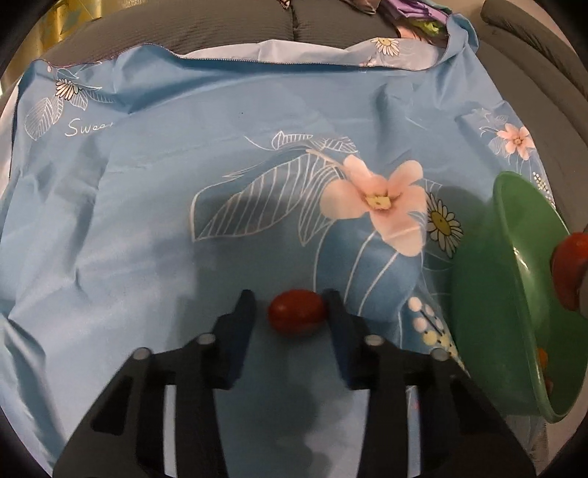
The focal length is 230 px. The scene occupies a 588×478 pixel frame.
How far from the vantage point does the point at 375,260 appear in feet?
0.37

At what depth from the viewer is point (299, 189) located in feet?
0.45

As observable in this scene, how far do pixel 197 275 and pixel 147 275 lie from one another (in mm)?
31

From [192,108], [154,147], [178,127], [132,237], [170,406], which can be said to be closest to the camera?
[170,406]

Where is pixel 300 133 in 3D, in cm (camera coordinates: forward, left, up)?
(20.4, -0.6, 10.5)

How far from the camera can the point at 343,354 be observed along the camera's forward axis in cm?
7.7

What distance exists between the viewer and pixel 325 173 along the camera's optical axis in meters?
0.14

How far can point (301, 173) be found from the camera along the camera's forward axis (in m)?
0.14

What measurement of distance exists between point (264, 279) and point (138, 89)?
32.1 cm

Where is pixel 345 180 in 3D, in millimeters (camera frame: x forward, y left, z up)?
(139, -32, 39)

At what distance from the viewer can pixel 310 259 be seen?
0.13 metres

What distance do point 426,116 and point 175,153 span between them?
403mm

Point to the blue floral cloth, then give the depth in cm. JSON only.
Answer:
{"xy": [154, 206], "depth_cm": 12.3}

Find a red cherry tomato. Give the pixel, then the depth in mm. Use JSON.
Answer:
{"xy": [296, 313], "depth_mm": 106}

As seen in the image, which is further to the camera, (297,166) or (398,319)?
(297,166)

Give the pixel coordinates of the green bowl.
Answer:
(489, 316)

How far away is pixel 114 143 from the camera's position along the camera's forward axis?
184mm

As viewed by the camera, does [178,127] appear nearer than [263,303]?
No

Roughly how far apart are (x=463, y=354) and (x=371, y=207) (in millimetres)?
109

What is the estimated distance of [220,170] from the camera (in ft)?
0.55
